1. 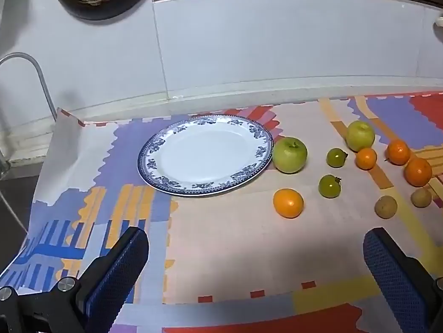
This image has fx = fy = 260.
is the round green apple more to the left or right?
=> right
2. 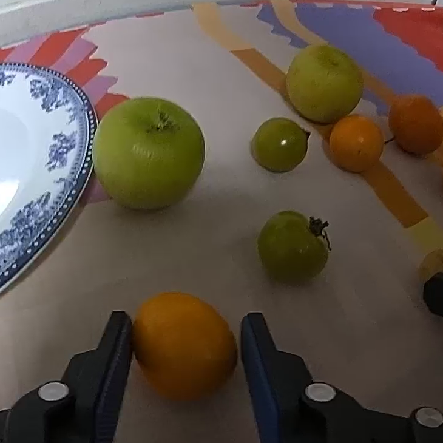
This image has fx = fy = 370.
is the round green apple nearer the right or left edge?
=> left
